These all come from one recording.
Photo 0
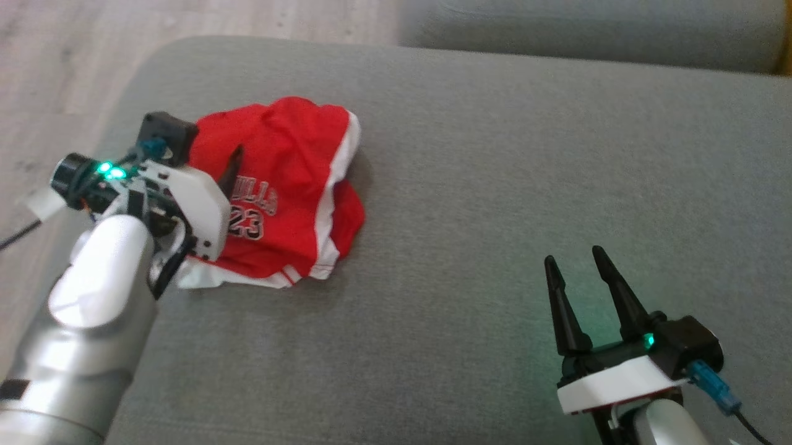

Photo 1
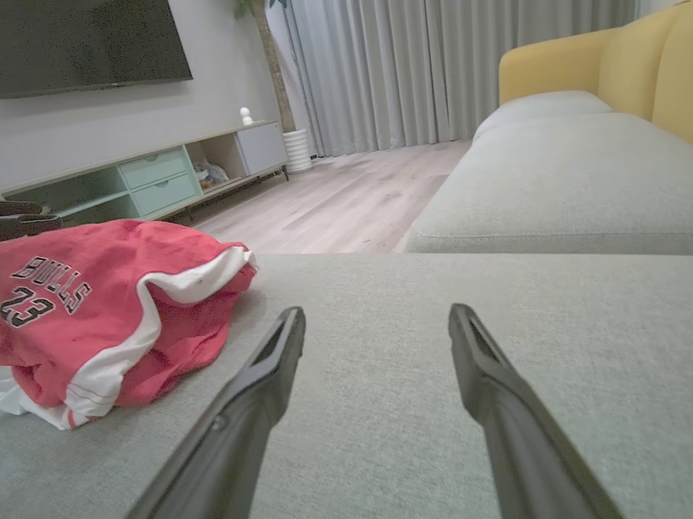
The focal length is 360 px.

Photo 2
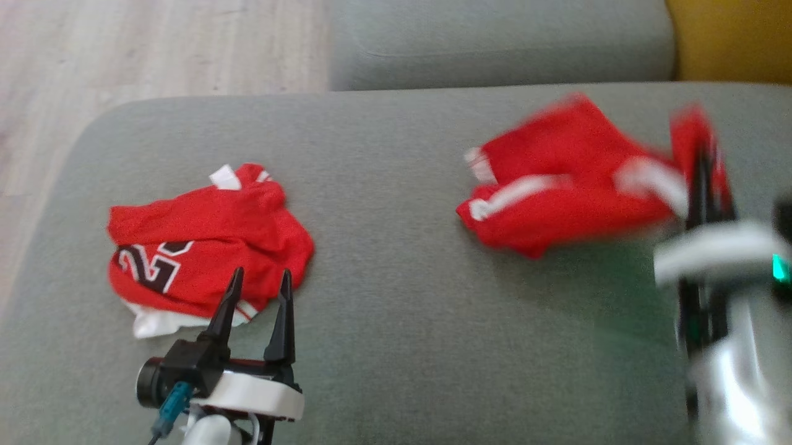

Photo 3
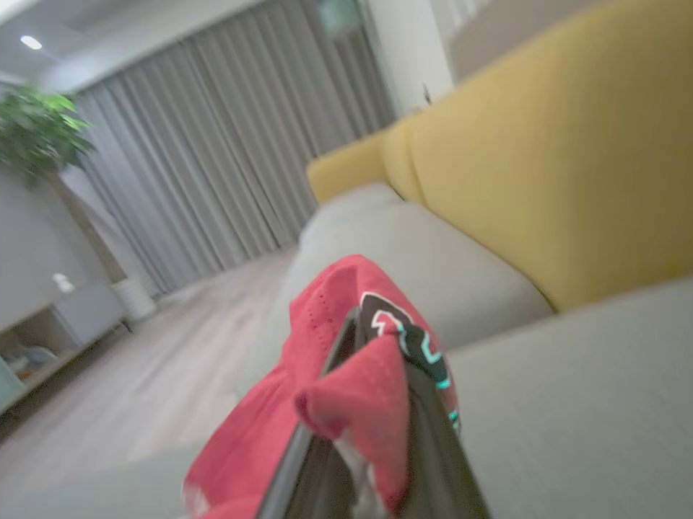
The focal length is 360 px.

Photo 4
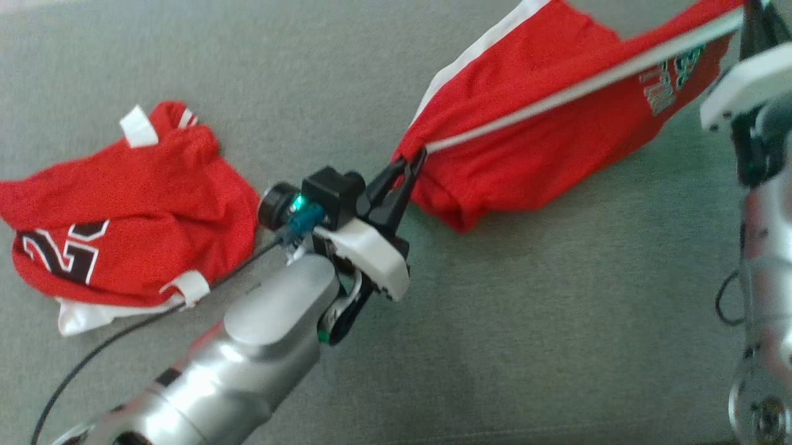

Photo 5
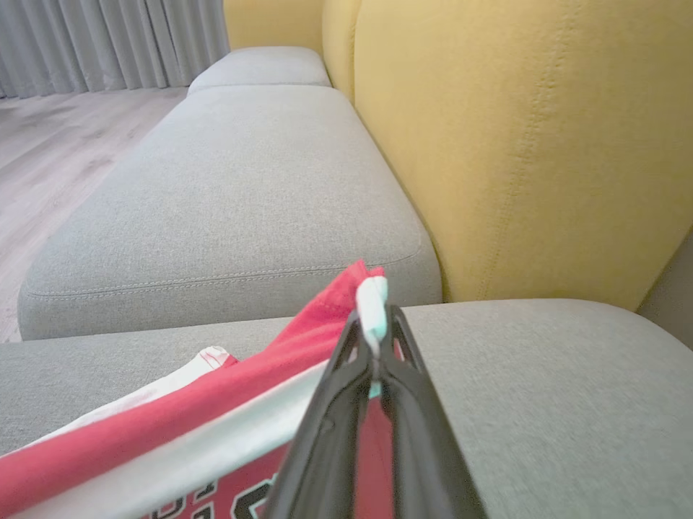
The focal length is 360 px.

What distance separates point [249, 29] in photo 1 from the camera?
325.6 centimetres.
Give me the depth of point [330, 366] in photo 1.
25.4 centimetres.
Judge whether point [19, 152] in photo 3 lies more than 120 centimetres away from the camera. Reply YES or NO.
YES.
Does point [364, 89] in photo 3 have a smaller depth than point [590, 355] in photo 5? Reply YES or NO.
NO.
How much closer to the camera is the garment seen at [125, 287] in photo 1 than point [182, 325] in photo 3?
219.6 centimetres.
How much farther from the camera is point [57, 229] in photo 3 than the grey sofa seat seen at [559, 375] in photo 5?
275.6 centimetres.
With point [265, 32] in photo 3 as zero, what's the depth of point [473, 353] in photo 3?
-295.4 centimetres.
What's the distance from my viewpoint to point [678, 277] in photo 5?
46.4 centimetres.
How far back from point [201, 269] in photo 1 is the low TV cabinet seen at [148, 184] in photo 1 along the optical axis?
182.6 centimetres.
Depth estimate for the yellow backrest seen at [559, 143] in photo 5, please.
34.8 centimetres.
